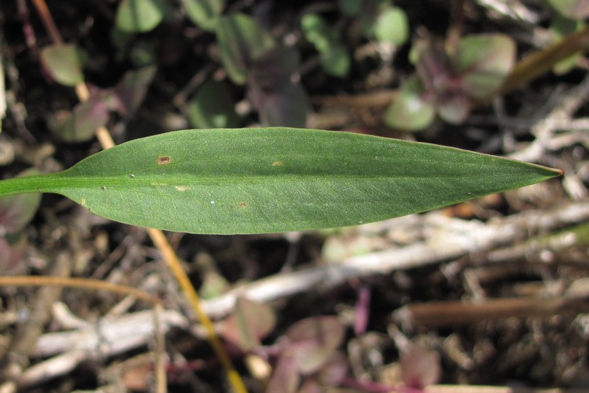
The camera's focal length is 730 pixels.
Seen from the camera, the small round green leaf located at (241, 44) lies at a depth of 13.0 centimeters.
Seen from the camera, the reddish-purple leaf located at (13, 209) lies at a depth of 12.1 centimeters.
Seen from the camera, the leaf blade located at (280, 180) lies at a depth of 9.3 centimeters.
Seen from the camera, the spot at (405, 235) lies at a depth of 15.5 centimeters.
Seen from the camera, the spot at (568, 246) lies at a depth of 14.0 centimeters.
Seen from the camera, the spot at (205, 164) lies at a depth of 9.4 centimeters.
